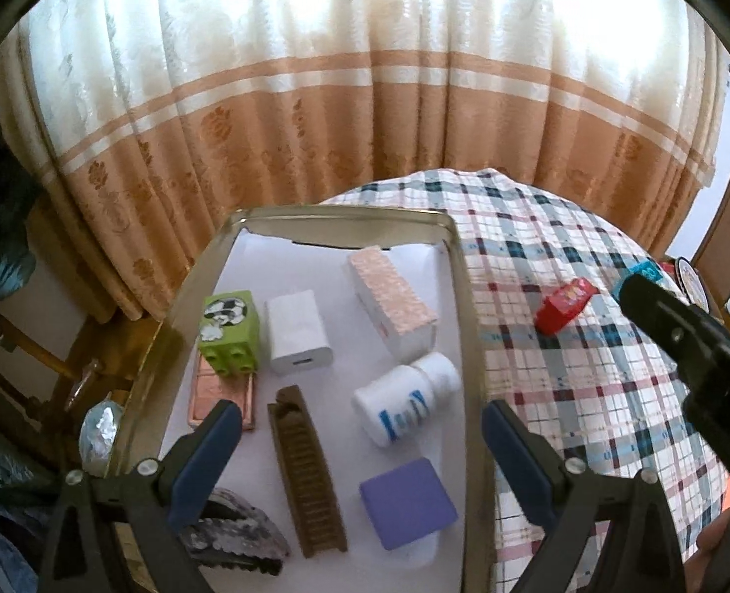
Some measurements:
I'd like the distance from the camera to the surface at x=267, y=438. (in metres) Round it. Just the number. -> 0.16
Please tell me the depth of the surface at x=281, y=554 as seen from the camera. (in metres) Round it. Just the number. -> 0.10
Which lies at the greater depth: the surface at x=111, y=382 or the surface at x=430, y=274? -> surface at x=111, y=382
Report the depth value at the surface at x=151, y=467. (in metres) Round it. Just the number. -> 0.06
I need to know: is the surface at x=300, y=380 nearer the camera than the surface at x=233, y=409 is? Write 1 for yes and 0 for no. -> 0
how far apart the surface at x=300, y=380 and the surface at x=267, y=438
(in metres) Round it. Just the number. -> 0.04
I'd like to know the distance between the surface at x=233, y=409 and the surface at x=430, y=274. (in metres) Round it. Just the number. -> 0.19
